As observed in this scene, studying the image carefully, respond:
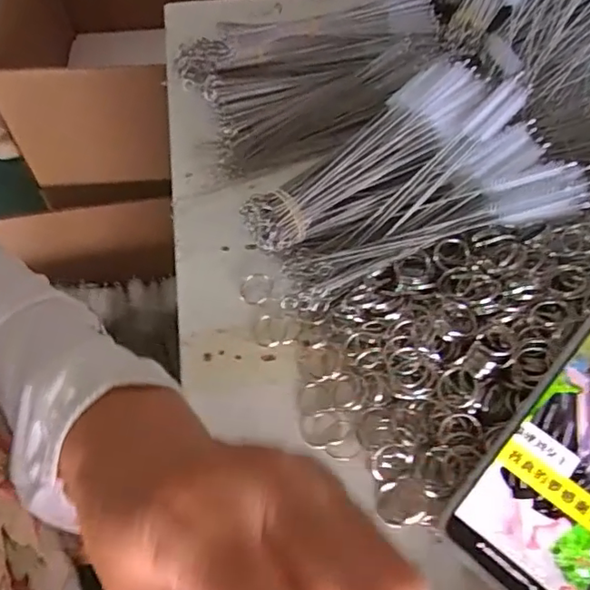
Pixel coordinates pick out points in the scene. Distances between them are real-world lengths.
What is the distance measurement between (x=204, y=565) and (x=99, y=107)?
0.713m

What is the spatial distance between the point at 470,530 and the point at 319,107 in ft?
1.175

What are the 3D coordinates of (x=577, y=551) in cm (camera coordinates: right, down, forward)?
(14.4, 13.1, 29.0)

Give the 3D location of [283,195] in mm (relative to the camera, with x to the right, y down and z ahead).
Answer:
(-8, -70, 406)

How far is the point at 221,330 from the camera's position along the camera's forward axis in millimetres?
395

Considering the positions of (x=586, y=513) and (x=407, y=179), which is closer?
(x=586, y=513)

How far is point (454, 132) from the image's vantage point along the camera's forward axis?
1.395ft

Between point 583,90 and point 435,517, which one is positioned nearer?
point 435,517

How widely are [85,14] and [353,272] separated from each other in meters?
0.935

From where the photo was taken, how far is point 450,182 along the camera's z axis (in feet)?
1.372

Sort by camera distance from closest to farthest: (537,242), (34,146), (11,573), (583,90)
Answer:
1. (11,573)
2. (537,242)
3. (583,90)
4. (34,146)

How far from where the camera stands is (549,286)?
0.360m

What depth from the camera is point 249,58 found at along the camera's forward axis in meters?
0.527

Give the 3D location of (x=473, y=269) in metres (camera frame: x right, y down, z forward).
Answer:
(0.119, -0.017, 0.381)

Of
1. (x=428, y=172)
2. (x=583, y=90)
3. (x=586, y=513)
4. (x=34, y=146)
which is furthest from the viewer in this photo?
(x=34, y=146)

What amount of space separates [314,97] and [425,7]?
0.148 m

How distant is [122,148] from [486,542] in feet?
2.226

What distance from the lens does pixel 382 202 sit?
1.388ft

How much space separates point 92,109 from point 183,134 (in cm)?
31.1

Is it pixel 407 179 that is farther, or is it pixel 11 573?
pixel 407 179

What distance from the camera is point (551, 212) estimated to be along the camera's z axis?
39.3 centimetres

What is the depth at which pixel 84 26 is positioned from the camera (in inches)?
42.44

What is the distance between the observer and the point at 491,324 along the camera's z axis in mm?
354
